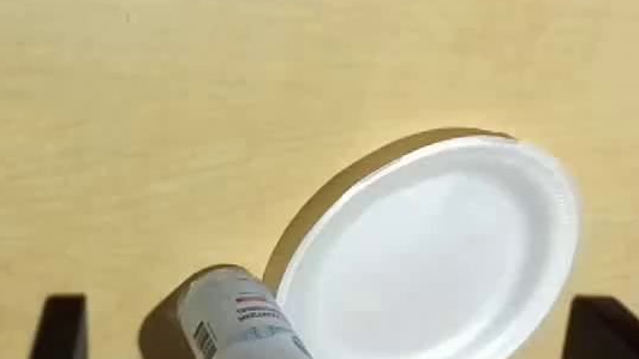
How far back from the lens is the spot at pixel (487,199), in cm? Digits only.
60.1
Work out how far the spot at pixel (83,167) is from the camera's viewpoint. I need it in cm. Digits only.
46.6
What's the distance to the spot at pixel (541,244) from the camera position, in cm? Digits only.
63.5
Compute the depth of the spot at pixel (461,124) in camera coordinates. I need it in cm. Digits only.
56.5
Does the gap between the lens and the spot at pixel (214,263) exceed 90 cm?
No
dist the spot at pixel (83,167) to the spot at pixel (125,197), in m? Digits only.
0.032
